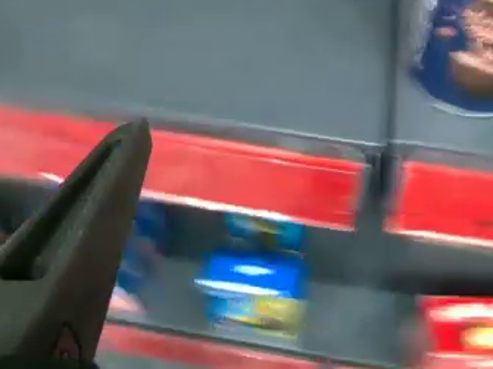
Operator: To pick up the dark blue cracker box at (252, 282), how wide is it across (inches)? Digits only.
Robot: 4.3
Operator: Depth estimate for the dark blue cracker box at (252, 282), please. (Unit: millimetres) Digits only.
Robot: 486
